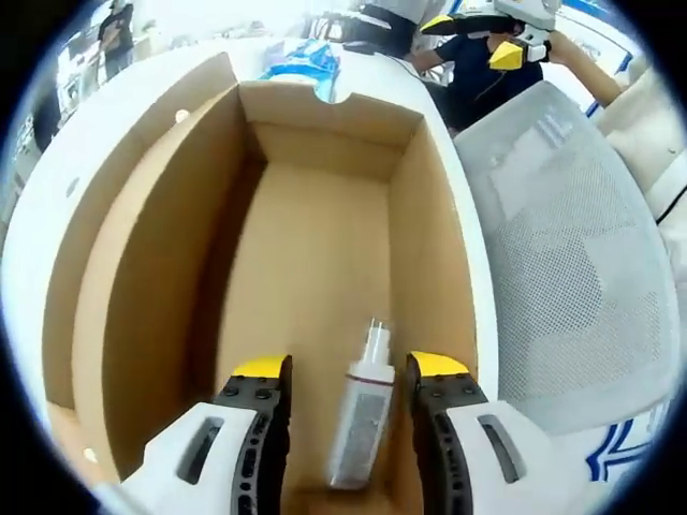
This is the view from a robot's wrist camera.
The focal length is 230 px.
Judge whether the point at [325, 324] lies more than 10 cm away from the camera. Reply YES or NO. YES
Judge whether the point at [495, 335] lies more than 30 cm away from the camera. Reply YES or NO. NO
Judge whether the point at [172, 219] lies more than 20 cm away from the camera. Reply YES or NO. NO
